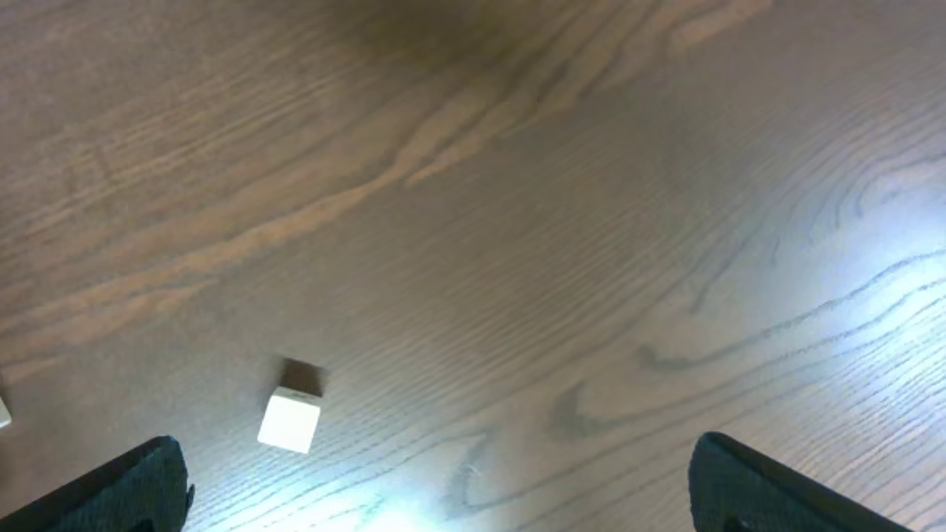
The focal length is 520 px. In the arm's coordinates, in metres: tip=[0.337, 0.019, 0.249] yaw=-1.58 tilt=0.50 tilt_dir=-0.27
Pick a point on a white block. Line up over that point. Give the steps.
White block: pixel (294, 412)
Spot straight below the gripper: (378, 356)
Offset right in the image ≈ -0.052 m
Offset up in the image ≈ -0.031 m
Image right, in the arm's axes = (cos(yaw), sin(yaw)) = (cos(-1.58), sin(-1.58)) = (-0.009, -1.000)
Image up, in the arm's axes = (-sin(yaw), cos(yaw)) = (1.000, -0.009)
Move = offset right × image right + offset up × image up = -0.052 × (-0.009, -1.000) + (-0.031) × (1.000, -0.009) = (-0.031, 0.052) m
Goal = tip + move = (0.337, 0.019) + (-0.031, 0.052) = (0.306, 0.071) m
Length of the move = √((-0.031)² + 0.052²) = 0.061 m
Lined up before the move (within 0.02 m)? 0.061 ≥ 0.02, so no
